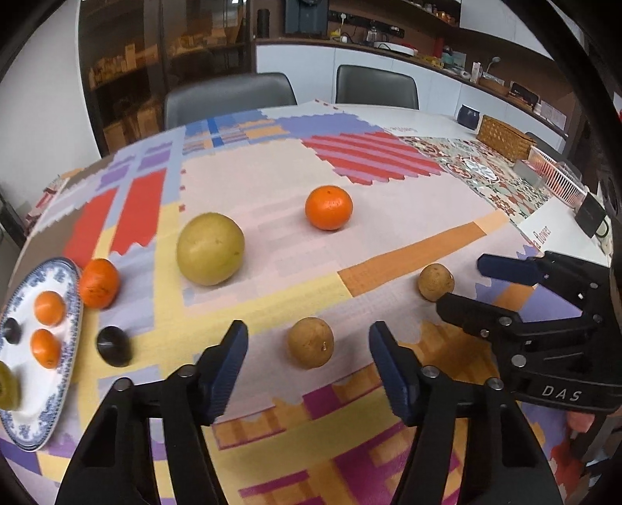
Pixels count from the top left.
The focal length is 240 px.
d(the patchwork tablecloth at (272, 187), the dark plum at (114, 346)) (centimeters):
21.4
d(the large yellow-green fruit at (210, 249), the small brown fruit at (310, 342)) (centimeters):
8.0
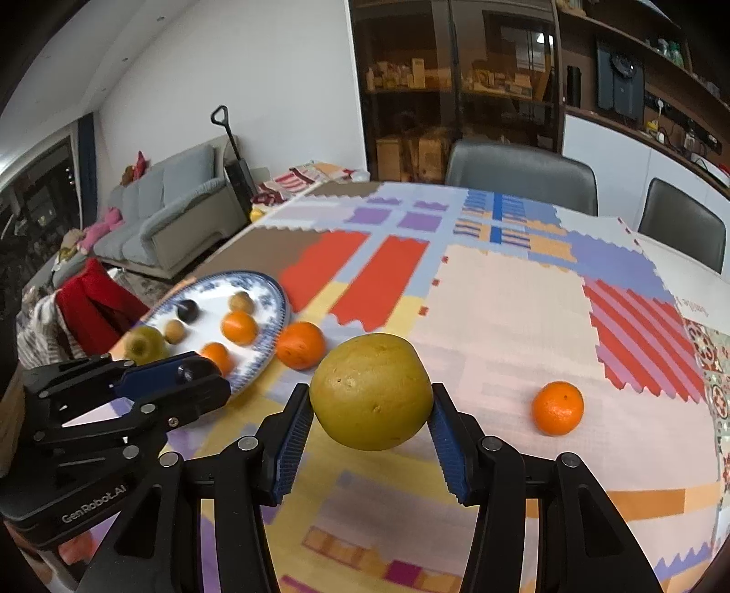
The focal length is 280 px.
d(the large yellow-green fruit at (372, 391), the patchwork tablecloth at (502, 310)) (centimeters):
21.1
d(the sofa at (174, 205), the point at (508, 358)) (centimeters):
189.5
